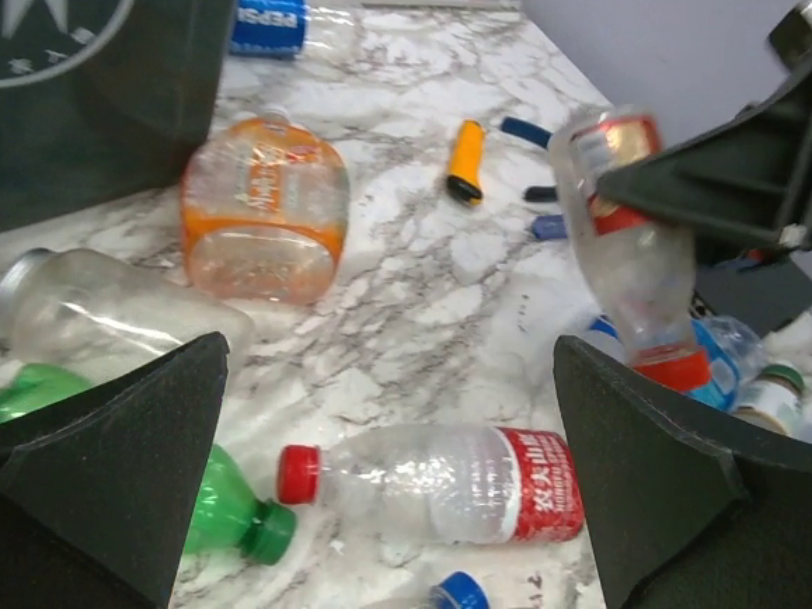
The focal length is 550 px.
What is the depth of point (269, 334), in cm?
38.6
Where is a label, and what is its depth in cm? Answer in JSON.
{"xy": [551, 510], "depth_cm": 33.0}
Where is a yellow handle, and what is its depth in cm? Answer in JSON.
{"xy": [463, 187], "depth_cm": 52.0}
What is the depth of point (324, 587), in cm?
30.8
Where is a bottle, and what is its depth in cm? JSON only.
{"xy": [463, 483], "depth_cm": 32.5}
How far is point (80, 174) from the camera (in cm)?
35.5
